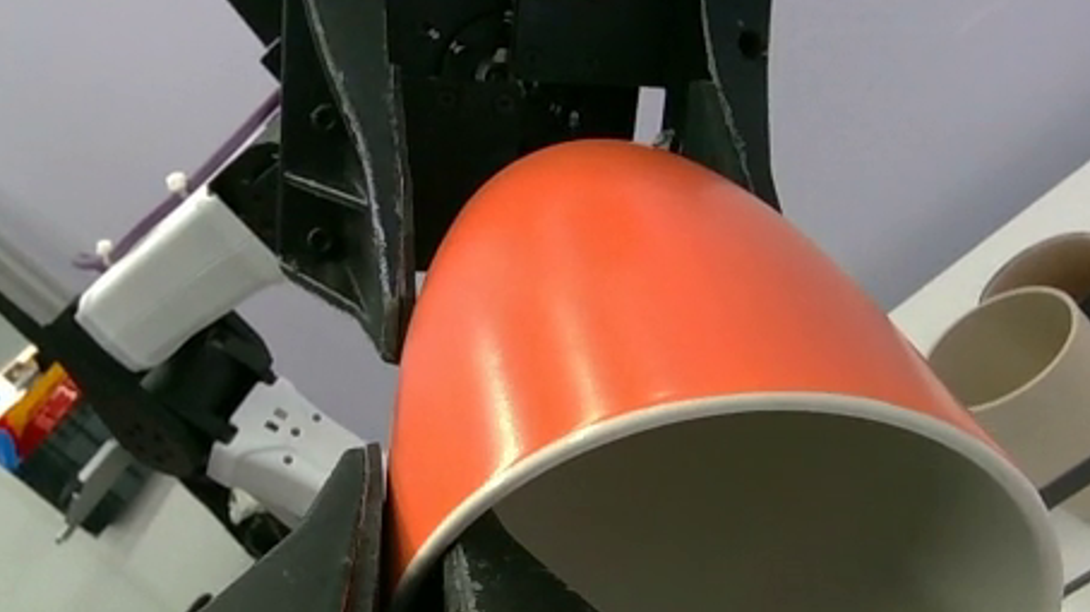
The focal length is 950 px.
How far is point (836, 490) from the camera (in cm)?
14.1
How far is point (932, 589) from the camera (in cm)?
12.8
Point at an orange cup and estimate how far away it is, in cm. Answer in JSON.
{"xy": [642, 373], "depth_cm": 10.2}
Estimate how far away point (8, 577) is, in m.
3.061
